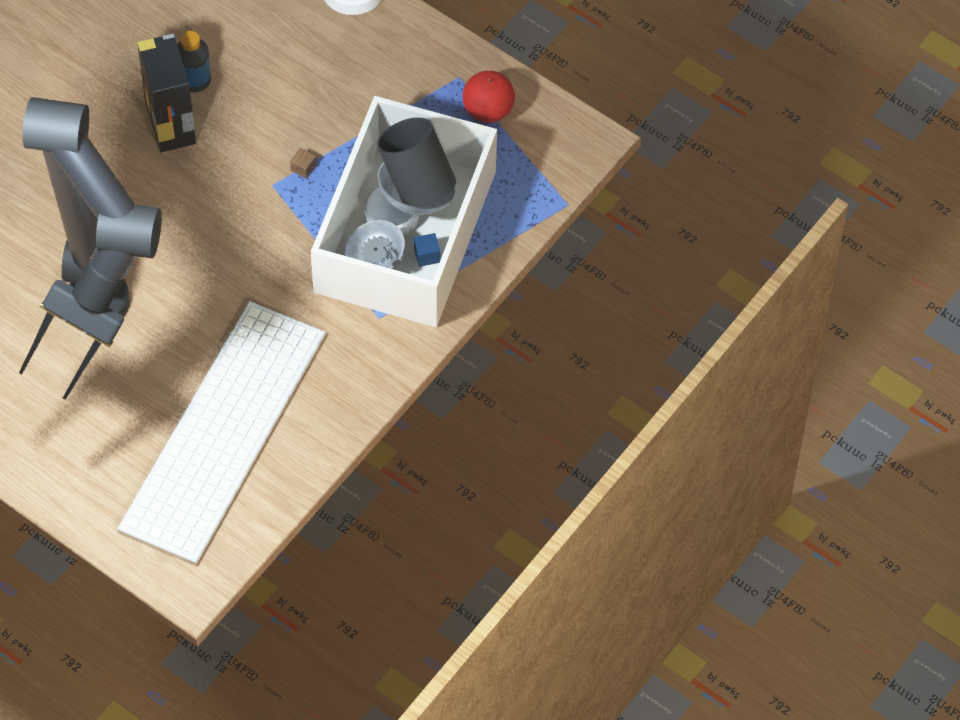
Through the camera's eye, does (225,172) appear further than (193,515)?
Yes

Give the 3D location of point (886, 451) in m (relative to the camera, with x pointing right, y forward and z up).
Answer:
(0.727, 6.048, -0.164)

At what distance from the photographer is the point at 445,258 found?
510.9 centimetres

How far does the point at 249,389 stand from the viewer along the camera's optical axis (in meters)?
5.116

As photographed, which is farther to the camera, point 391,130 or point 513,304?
point 513,304

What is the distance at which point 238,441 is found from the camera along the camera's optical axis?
16.626ft

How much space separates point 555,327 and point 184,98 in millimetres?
1160

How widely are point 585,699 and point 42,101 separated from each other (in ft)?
4.775

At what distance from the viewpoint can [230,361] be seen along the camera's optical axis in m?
5.136

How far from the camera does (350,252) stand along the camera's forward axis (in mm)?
5230

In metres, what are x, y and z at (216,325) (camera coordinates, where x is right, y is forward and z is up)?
(-0.404, 5.187, 0.053)

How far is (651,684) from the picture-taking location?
5816 mm

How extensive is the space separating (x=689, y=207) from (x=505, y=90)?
1047 mm

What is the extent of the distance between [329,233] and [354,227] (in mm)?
113

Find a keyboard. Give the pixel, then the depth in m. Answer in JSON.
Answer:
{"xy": [221, 433], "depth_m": 5.074}

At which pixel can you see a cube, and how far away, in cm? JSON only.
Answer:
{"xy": [303, 163], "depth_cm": 529.9}

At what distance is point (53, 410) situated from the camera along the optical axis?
16.765ft

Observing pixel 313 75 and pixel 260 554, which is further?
pixel 313 75

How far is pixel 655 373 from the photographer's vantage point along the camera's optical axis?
6123mm
